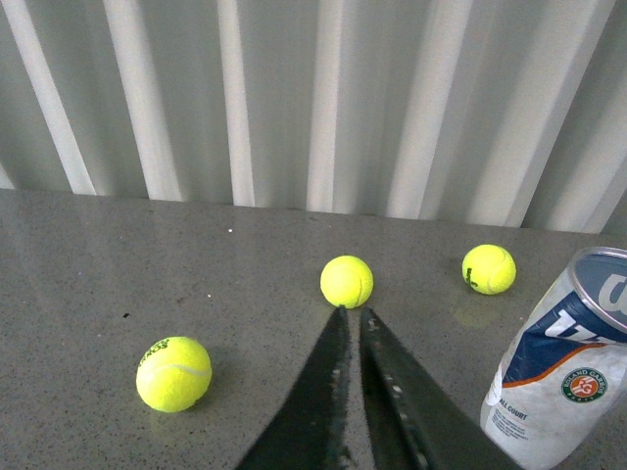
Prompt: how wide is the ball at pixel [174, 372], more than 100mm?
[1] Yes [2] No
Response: [2] No

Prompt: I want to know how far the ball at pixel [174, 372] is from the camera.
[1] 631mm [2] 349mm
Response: [2] 349mm

